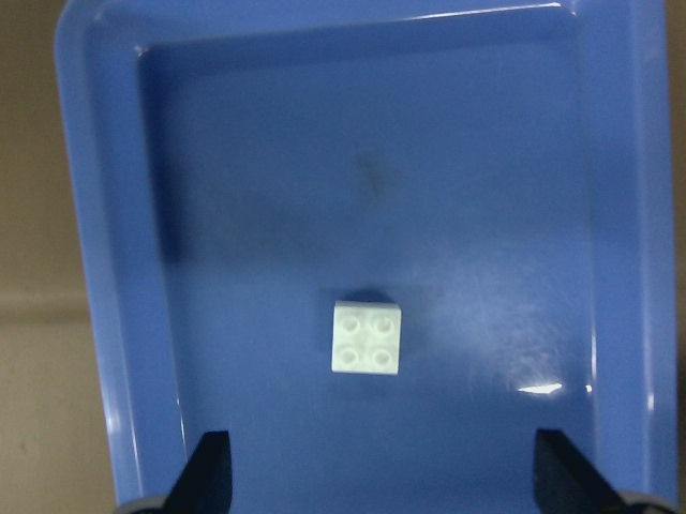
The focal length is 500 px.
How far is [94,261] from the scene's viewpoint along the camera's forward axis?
0.251 m

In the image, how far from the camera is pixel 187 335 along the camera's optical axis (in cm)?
27.9

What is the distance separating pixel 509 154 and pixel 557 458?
18.2cm

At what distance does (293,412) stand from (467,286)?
0.123 m

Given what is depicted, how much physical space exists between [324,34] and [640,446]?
273mm

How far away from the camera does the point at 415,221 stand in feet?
0.901

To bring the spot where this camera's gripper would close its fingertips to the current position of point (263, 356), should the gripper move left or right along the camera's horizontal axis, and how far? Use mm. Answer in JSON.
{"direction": "left", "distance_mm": 60}

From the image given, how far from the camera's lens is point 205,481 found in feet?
0.393

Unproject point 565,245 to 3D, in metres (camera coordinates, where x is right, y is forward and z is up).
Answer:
(0.121, 0.275, 0.006)

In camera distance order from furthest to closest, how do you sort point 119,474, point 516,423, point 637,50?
1. point 516,423
2. point 119,474
3. point 637,50

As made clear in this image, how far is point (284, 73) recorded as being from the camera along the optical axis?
26.9 cm

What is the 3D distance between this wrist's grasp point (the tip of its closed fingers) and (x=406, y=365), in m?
0.124

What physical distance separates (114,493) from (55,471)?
0.038 m

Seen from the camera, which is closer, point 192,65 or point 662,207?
point 662,207

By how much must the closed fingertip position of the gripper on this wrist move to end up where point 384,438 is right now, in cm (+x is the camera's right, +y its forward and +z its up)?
(0.9, 12.6, -4.7)

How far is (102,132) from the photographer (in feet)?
0.814

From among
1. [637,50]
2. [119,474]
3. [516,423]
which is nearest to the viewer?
[637,50]

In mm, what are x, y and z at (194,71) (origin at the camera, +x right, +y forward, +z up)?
(-83, 269, 101)

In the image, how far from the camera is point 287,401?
28.5 centimetres

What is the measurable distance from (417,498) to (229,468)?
7.05 inches

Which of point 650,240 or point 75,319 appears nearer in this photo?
point 650,240

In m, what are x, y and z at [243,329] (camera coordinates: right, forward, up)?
(-0.059, 0.282, -0.042)

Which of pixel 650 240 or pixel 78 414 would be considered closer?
pixel 650 240

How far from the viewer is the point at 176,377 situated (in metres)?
0.275

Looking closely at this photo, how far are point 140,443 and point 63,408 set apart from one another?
67mm

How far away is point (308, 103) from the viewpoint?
0.886ft

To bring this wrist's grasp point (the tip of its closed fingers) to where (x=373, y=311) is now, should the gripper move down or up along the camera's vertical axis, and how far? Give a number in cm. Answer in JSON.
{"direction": "up", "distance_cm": 3.0}
